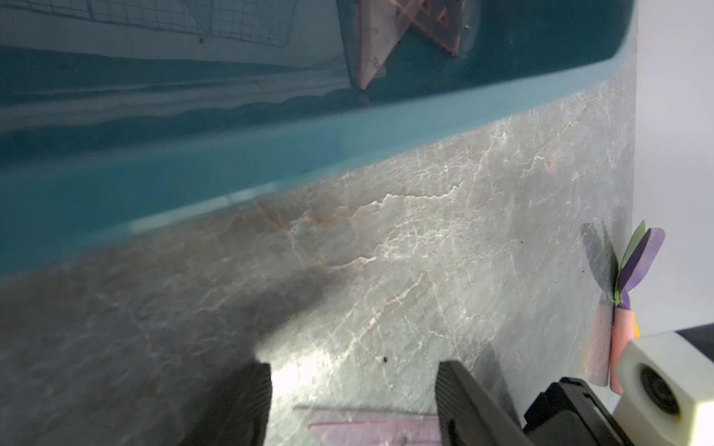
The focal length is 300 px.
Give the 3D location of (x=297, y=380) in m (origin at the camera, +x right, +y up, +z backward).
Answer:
(-0.021, -0.052, -0.109)

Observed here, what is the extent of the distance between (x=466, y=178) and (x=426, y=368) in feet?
0.312

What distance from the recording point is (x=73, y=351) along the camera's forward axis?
0.069m

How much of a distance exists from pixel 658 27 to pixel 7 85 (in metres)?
0.628

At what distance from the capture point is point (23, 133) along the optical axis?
6.1 cm

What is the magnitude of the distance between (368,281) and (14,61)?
0.115 m

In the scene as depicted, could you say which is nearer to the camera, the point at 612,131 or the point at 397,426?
the point at 397,426

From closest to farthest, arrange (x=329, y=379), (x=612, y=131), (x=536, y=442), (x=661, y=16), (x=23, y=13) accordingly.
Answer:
1. (x=23, y=13)
2. (x=329, y=379)
3. (x=536, y=442)
4. (x=612, y=131)
5. (x=661, y=16)

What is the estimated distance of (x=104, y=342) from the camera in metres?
0.073

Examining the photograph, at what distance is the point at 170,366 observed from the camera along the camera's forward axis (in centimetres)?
8.3

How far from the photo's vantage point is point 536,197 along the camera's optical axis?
0.229m

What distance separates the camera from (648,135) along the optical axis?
0.433 m

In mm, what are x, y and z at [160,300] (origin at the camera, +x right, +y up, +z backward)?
(-52, -19, -80)

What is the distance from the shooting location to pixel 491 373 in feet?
0.664

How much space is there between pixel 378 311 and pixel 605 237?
359 mm

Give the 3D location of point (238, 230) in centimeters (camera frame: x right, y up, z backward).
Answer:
(-3.6, -0.2, -9.1)

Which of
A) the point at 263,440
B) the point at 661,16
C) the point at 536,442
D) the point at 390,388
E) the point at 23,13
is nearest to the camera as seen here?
the point at 23,13

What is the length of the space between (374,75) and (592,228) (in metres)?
0.321

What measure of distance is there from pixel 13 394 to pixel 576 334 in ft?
1.279

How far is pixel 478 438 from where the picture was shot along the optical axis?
71 mm

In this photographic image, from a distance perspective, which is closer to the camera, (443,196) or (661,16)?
(443,196)

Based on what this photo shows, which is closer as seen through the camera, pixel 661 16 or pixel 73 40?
pixel 73 40

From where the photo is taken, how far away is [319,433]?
0.118 meters
